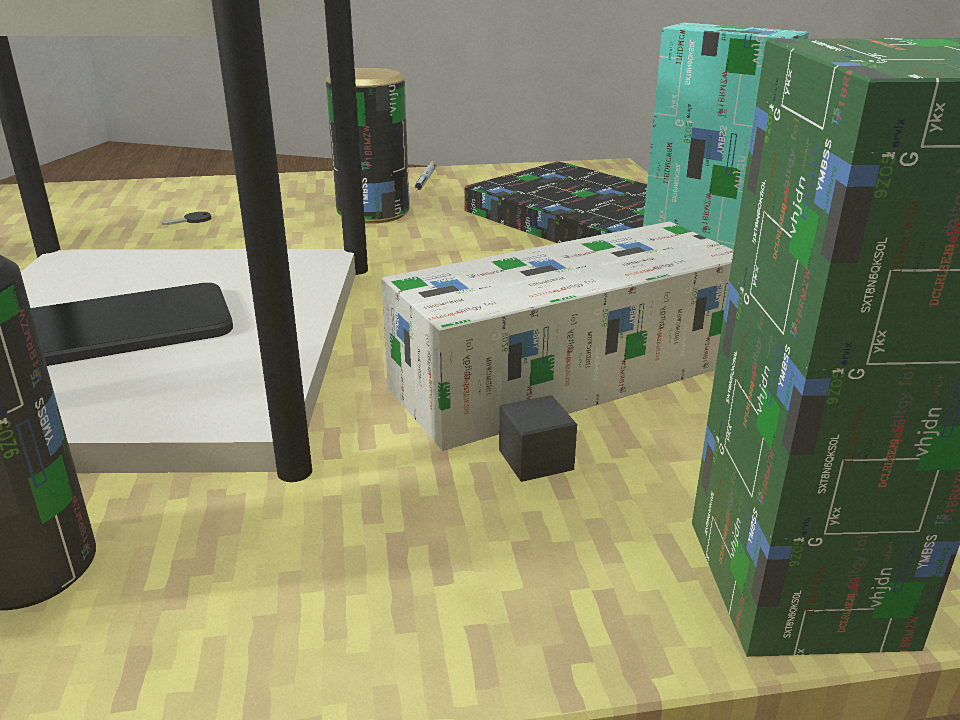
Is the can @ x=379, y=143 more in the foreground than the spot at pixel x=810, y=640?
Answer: No.
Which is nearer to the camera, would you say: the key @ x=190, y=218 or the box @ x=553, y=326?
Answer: The box.
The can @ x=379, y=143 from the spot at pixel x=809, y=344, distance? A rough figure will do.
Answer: About 52 cm.
